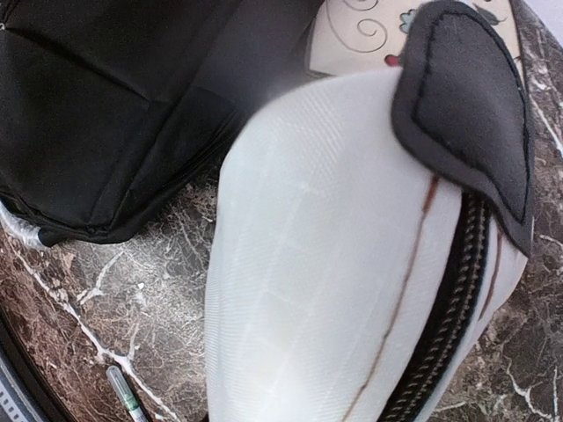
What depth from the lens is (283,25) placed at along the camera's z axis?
17.1 centimetres

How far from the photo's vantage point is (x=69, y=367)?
0.713 ft

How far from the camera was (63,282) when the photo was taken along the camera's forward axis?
0.223 meters

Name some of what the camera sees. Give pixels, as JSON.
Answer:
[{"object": "zipper", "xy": [449, 300]}]

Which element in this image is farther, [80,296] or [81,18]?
[80,296]

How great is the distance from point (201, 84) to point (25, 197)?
0.479 feet

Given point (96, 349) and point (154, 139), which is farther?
point (96, 349)

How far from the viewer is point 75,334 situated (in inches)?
8.63

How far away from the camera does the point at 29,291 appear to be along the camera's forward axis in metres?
0.224

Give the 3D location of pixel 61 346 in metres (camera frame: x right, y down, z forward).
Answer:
(-0.203, 0.130, 0.219)

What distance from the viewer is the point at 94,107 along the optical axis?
166mm

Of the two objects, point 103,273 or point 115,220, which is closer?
point 115,220

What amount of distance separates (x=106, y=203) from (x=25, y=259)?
163mm

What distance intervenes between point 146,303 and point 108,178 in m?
0.107

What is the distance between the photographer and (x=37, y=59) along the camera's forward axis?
0.542ft

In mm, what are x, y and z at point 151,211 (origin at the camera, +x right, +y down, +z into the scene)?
(-79, 0, 186)

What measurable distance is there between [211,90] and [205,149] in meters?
0.036

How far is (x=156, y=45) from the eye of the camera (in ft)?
0.543
